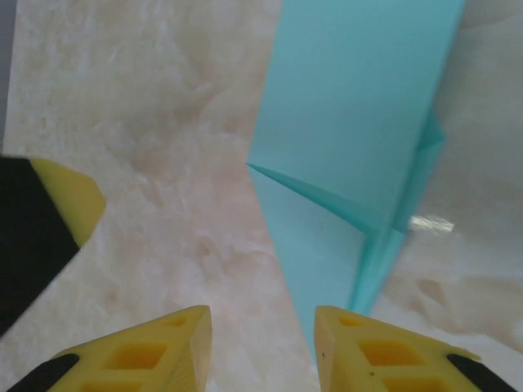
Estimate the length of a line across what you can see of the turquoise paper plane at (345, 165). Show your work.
Actual size: about 9.6 cm
Endpoints: (251, 145), (426, 184)
Size in pixels = sqrt((426 - 251)^2 + (184 - 145)^2) = 179 px
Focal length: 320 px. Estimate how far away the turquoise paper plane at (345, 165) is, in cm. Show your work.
Depth = focal length * actual size / size in pixels = 320 * 9.6 / 179 = 17.2 cm
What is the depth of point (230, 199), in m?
0.197
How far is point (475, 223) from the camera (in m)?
0.130
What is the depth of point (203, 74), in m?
0.212
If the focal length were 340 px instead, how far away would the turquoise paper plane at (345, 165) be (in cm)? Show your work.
Depth = focal length * actual size / size in pixels = 340 * 9.6 / 179 = 18.2 cm
